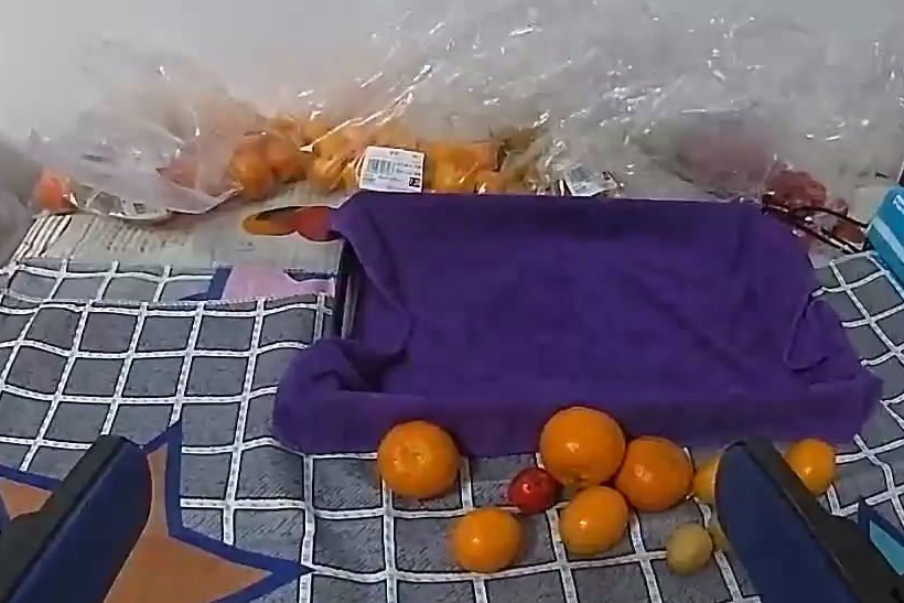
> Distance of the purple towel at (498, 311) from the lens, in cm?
Its depth is about 45.2 cm.
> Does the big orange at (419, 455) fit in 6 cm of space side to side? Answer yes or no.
Yes
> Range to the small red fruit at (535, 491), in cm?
Roughly 32.5 cm.
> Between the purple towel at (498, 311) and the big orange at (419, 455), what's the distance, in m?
About 0.147 m apart.
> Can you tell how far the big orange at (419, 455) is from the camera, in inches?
It's 12.9 in away.
